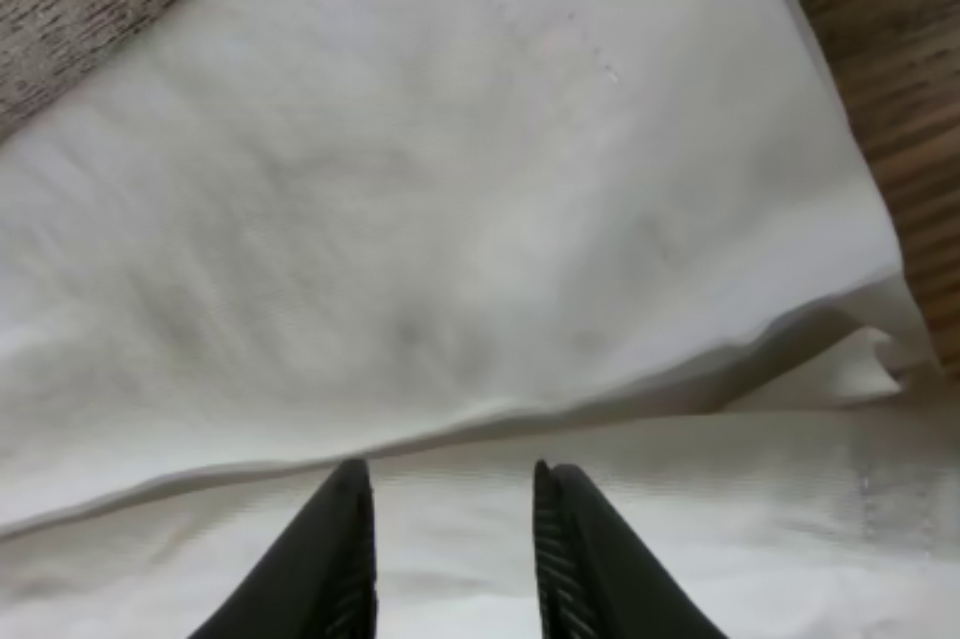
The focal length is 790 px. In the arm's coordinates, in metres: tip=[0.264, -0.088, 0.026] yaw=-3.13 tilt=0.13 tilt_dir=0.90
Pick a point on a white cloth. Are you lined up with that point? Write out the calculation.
White cloth: pixel (455, 195)
Where the gripper would land: (490, 325)
Error right in the picture ≈ -0.006 m
Error up in the picture ≈ 0.022 m
Picture right, in the arm's axes = (cos(yaw), sin(yaw)) = (cos(-3.13), sin(-3.13)) = (-1.000, -0.012)
Picture up, in the arm's axes = (-sin(yaw), cos(yaw)) = (0.012, -1.000)
Move = error right × picture right + error up × picture up = -0.006 × (-1.000, -0.012) + 0.022 × (0.012, -1.000) = (0.006, -0.022) m
Goal = tip + move = (0.264, -0.088) + (0.006, -0.022) = (0.270, -0.110) m
Length of the move = √(0.006² + (-0.022)²) = 0.023 m
Lined up (within 0.02 m)? 0.023 ≥ 0.02, so no
